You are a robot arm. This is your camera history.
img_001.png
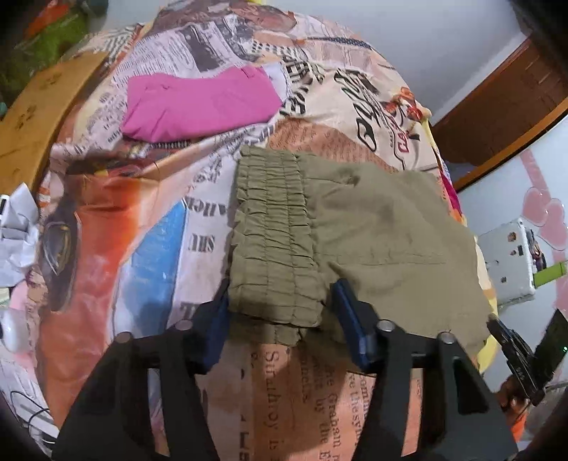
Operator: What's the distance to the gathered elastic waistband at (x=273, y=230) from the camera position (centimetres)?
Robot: About 13.2 cm.
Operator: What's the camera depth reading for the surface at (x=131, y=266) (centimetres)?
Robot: It's about 14.3 cm away.
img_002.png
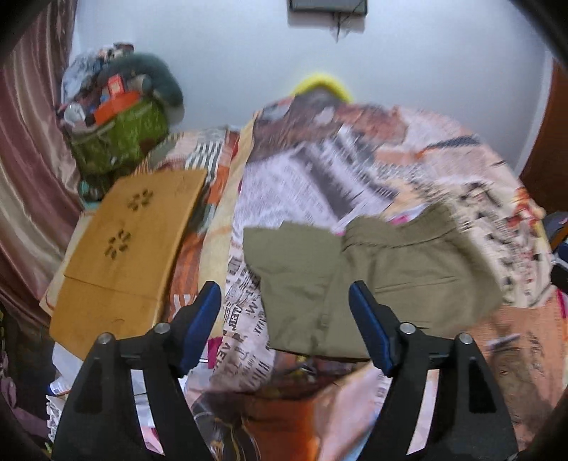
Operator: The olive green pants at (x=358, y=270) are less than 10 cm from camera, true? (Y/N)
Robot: N.
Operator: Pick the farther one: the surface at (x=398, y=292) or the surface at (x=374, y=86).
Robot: It's the surface at (x=374, y=86).
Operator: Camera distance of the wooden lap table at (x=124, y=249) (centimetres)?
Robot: Roughly 35.4 cm from the viewpoint.
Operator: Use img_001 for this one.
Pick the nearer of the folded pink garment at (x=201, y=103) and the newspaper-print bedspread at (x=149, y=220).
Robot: Going with the newspaper-print bedspread.
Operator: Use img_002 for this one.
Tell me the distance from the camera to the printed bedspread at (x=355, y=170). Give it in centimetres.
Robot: That's 43.5 cm.
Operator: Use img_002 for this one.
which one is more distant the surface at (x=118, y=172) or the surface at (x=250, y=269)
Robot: The surface at (x=118, y=172) is more distant.
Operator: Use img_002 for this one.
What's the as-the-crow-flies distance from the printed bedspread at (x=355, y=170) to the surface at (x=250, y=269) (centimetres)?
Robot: roughly 30.7 cm
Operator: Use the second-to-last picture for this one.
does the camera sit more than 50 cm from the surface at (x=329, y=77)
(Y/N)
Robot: N.
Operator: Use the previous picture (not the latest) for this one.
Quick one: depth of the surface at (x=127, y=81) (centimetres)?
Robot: Estimated at 24.4 cm.
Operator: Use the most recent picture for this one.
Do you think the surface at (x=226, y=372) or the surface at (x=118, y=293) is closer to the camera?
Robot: The surface at (x=226, y=372) is nearer.
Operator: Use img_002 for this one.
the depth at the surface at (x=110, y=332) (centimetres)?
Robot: 24.5 cm, roughly.
